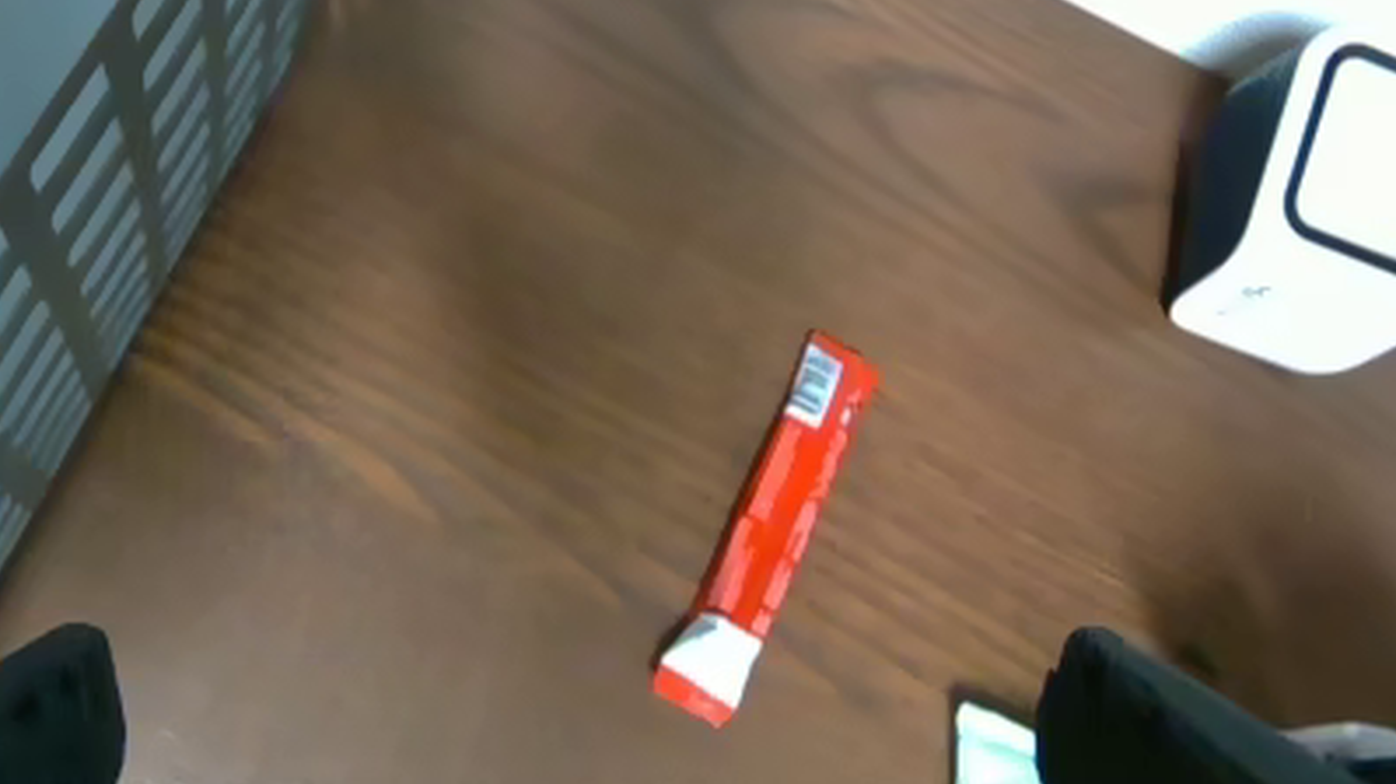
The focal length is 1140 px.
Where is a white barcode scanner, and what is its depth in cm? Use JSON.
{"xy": [1338, 148], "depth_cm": 45.6}
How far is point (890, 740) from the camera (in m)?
0.419
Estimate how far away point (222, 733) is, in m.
0.375
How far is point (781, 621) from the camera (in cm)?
42.5
